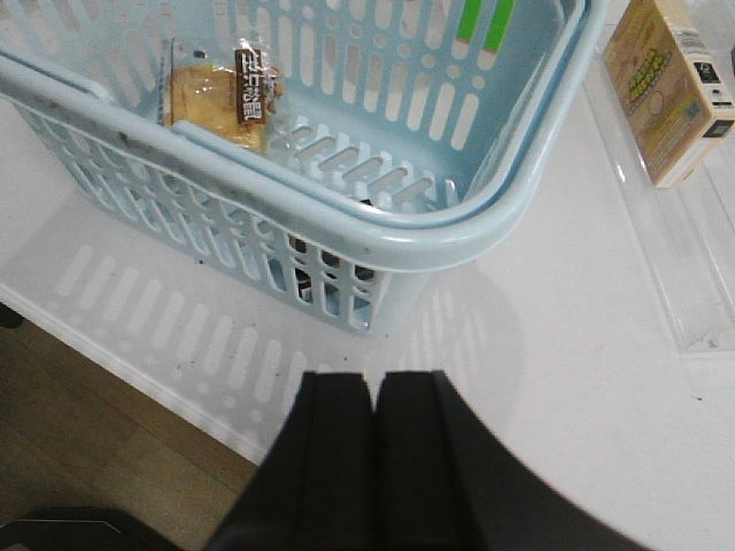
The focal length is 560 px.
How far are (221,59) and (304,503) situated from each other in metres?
0.406

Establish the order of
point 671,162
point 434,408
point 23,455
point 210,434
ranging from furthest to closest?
point 23,455
point 671,162
point 210,434
point 434,408

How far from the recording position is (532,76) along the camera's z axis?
12.59 inches

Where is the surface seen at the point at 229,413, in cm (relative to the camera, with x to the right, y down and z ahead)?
(-8.5, 9.6, 35.9)

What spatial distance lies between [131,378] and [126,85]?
8.48 inches

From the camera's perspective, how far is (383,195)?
1.448 feet

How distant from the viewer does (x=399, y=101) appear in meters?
0.446

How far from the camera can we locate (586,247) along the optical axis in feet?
1.450

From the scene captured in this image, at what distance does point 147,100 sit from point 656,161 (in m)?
0.410

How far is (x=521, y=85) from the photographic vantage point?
1.156 ft

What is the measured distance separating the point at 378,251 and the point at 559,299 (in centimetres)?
24.9

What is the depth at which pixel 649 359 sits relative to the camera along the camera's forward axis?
15.74 inches

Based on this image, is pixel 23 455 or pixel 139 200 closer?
pixel 139 200

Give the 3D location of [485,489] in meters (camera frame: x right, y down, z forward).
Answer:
(0.016, 0.030, 0.074)

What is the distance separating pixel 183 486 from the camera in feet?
3.428

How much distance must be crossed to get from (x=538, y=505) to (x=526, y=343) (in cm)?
34.1

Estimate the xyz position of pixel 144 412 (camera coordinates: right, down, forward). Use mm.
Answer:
(-426, 292, 1105)

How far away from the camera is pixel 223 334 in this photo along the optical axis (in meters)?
0.384

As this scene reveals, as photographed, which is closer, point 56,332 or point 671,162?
point 56,332

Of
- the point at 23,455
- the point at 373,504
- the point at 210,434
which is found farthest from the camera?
the point at 23,455

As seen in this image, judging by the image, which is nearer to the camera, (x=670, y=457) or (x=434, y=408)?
(x=434, y=408)

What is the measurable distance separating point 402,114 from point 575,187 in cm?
15.8

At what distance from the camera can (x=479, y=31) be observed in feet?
1.177
